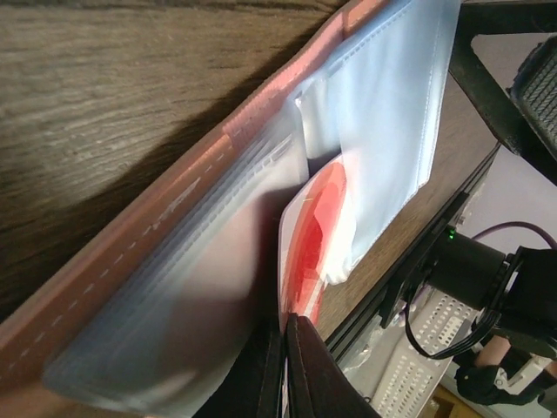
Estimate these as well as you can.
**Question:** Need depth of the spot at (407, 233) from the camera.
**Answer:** approx. 26.6 cm

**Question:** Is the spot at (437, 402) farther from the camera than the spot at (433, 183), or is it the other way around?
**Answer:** the spot at (437, 402)

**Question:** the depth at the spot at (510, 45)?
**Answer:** approx. 26.0 cm

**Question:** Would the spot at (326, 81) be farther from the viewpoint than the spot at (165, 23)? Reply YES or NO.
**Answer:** YES

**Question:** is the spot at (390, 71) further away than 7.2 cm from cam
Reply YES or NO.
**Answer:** YES

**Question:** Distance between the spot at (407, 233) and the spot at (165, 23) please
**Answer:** approx. 24.9 cm

